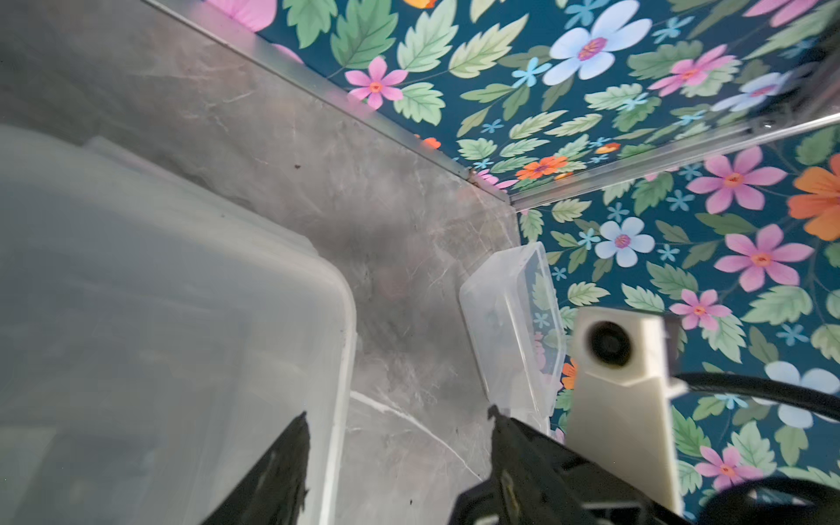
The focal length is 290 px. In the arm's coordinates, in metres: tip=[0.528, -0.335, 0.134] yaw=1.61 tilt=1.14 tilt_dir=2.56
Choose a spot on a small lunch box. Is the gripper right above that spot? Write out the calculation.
Small lunch box: pixel (158, 317)
Going straight down, the gripper lands at: (248, 412)
Error right in the image ~ -0.049 m
Error up in the image ~ 0.040 m
Image right, in the arm's axes = (cos(yaw), sin(yaw)) = (cos(1.61), sin(1.61)) = (-0.039, 0.999)
Image up, in the arm's axes = (-sin(yaw), cos(yaw)) = (-0.999, -0.039)
Move = error right * image right + error up * image up = -0.049 * (-0.039, 0.999) + 0.040 * (-0.999, -0.039) = (-0.038, -0.051) m
New position = tip + move = (0.528, -0.335) + (-0.038, -0.051) = (0.490, -0.386) m
Length of the move = sqrt((-0.038)**2 + (-0.051)**2) = 0.064 m
Lined up (within 0.02 m)? 0.064 >= 0.02, so no
